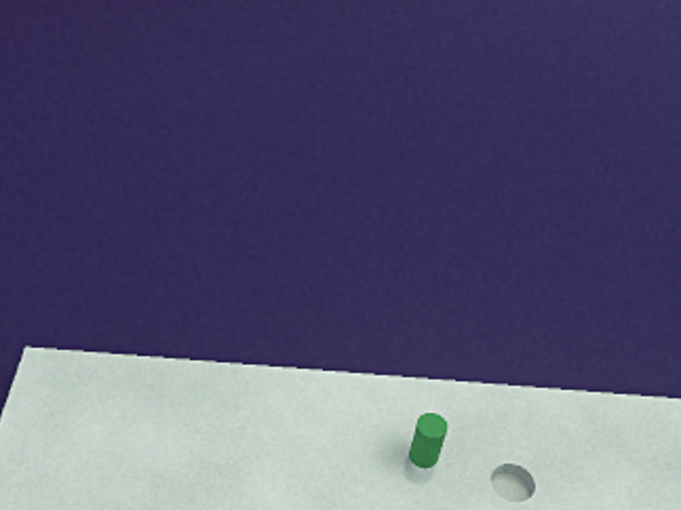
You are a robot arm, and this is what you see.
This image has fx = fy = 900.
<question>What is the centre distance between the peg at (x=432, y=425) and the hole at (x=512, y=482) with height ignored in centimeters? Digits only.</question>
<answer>2.4</answer>
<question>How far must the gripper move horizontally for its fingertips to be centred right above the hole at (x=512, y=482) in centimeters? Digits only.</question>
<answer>7.5</answer>
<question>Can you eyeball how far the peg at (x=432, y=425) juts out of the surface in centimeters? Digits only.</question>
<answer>1.3</answer>
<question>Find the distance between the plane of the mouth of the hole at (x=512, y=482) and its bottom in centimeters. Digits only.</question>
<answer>0.5</answer>
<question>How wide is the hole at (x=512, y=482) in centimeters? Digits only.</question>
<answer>1.2</answer>
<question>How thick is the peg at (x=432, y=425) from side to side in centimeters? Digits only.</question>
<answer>0.8</answer>
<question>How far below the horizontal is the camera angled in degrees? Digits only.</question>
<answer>42</answer>
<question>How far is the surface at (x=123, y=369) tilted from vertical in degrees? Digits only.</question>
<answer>90</answer>
